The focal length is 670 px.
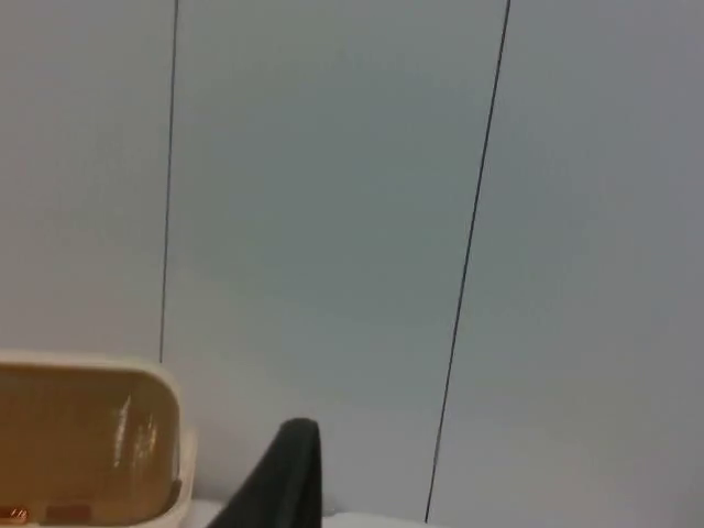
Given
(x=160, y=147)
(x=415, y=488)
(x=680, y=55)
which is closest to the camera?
(x=680, y=55)

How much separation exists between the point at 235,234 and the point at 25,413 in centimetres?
33.0

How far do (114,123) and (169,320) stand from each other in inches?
10.66

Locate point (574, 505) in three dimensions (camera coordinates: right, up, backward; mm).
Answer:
(313, -312, -947)

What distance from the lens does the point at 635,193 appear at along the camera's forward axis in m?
0.83

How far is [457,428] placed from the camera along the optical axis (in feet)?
3.07

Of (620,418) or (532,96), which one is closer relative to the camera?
(532,96)

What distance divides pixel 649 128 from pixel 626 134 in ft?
0.09

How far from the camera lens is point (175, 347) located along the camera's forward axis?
3.098ft

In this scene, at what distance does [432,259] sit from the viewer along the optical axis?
877mm

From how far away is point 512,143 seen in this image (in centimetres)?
83.2

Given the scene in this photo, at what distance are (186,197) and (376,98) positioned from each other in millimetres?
281

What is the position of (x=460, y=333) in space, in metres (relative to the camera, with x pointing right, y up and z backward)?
(0.147, -0.068, -0.899)

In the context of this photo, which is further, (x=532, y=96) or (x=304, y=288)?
(x=304, y=288)

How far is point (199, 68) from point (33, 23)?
0.22 meters

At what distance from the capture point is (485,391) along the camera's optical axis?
917mm

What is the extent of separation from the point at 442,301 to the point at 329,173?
226 mm

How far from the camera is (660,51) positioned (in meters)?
0.79

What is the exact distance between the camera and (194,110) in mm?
859

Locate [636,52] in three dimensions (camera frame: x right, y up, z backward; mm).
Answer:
(335, 272, -795)

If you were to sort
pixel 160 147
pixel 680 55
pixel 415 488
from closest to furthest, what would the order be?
1. pixel 680 55
2. pixel 160 147
3. pixel 415 488

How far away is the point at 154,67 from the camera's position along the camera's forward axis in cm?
84.7
